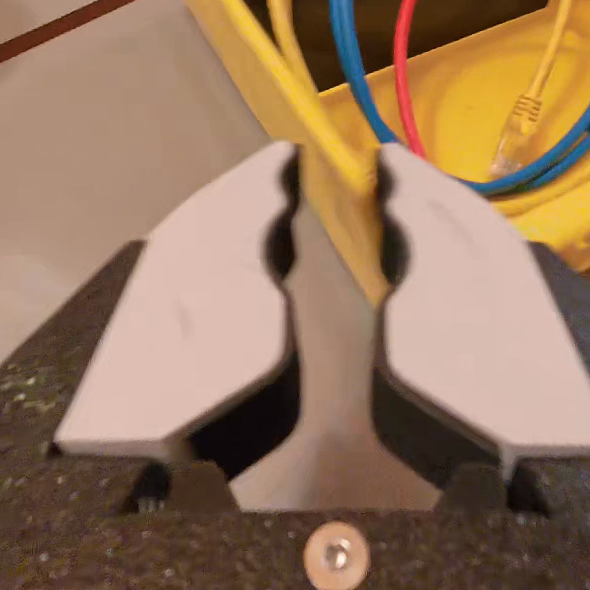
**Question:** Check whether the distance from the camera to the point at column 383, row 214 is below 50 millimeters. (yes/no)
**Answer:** no

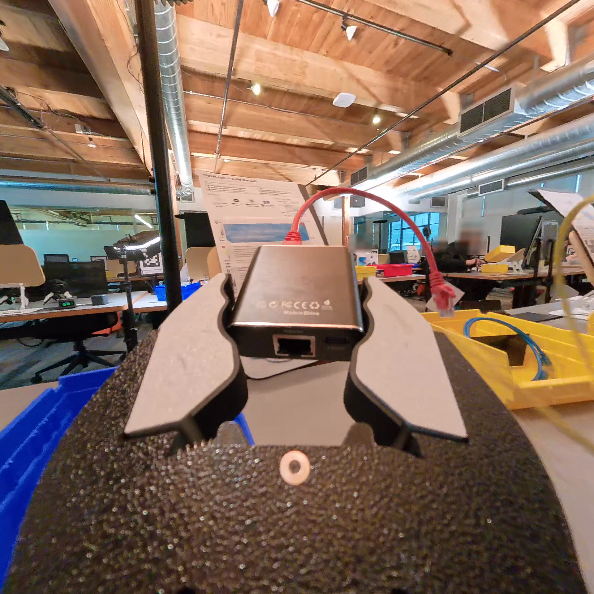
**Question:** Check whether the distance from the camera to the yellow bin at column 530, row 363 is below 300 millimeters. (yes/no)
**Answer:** no

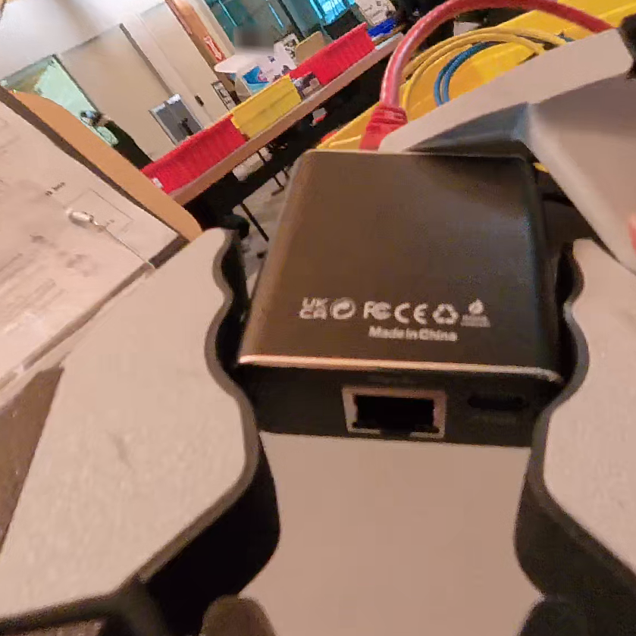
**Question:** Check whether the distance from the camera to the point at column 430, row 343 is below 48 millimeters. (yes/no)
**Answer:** no

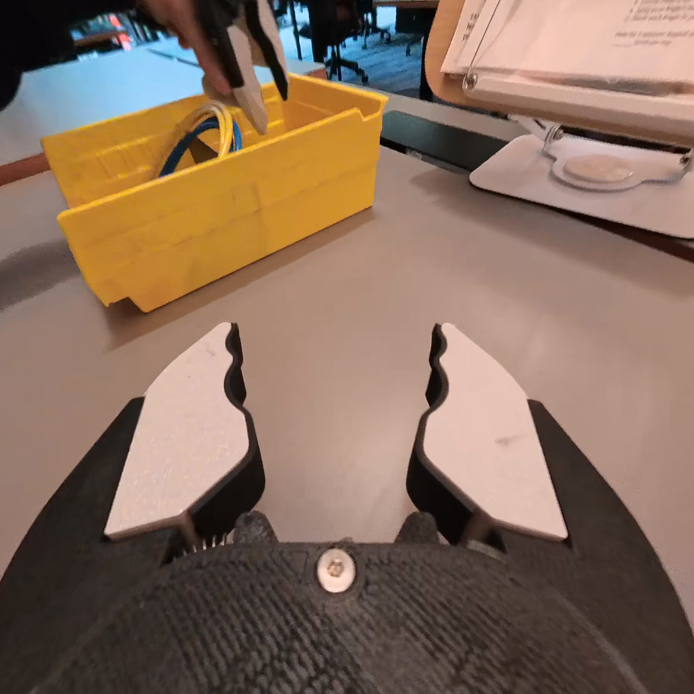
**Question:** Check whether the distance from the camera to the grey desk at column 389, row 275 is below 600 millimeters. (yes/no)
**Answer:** yes

